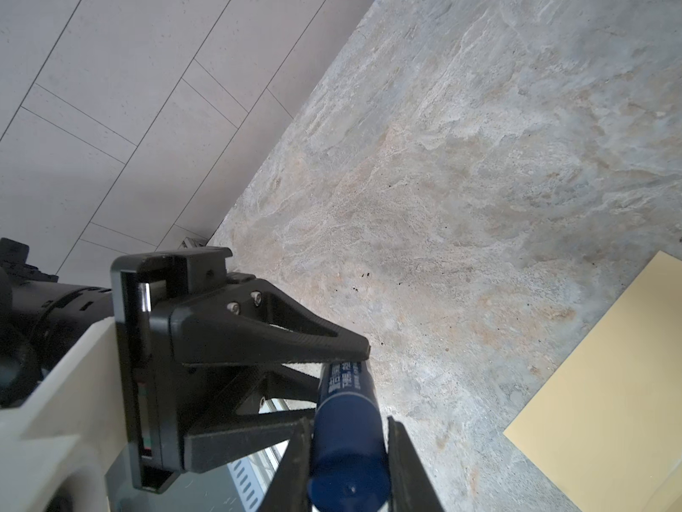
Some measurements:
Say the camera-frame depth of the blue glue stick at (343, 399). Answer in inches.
4.0 in
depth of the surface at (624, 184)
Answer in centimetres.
29.1 cm
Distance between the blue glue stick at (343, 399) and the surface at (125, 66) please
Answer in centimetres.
60.7 cm
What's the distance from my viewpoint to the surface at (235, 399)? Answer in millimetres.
142 mm
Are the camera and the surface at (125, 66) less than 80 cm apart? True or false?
true
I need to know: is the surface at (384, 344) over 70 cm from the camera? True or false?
false
